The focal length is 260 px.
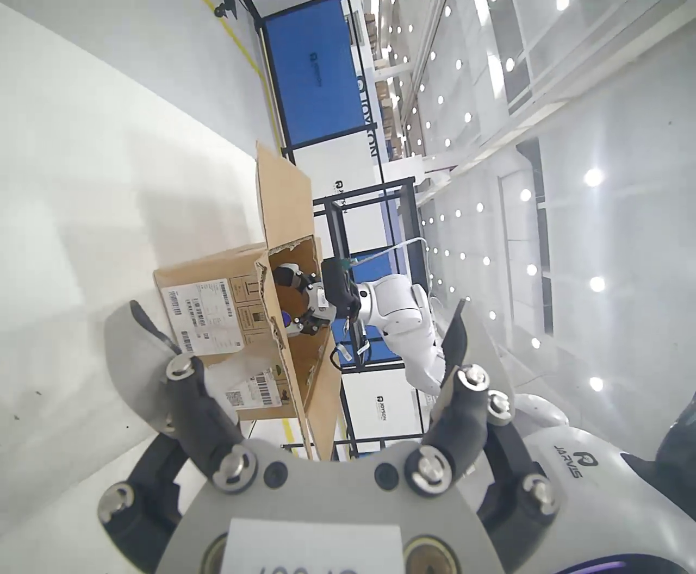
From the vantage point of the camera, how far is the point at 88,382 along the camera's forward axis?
0.777 ft

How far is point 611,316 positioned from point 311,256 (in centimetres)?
455.6

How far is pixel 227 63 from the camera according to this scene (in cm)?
204.5

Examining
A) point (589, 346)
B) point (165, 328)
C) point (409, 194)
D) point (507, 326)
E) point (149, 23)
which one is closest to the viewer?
point (165, 328)

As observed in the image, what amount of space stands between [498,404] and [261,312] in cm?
28.6

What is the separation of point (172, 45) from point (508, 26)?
4.486 m

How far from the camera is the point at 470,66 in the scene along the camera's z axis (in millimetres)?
3918

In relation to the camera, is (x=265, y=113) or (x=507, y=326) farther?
(x=507, y=326)

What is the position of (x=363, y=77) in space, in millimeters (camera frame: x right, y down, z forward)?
(350, -2441, 2865)

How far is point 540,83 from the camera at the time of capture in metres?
3.275

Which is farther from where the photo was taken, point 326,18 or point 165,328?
point 326,18

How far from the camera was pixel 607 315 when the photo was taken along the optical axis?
10.600 ft

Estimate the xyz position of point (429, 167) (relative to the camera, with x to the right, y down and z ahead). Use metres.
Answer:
(1.767, -2.271, 4.697)

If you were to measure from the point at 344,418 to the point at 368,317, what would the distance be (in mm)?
3598

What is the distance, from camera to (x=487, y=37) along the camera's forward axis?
3.455 m

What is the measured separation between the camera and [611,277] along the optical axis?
3116 mm

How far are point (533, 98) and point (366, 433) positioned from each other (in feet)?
17.476

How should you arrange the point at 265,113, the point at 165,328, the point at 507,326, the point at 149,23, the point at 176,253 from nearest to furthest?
the point at 165,328
the point at 176,253
the point at 149,23
the point at 265,113
the point at 507,326

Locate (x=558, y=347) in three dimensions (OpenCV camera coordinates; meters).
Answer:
(3.666, 0.905, 4.049)

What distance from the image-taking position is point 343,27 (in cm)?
277.8

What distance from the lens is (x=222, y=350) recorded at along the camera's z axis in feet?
1.138

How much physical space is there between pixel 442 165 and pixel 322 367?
17.270 feet

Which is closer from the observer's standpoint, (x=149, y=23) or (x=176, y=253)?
(x=176, y=253)
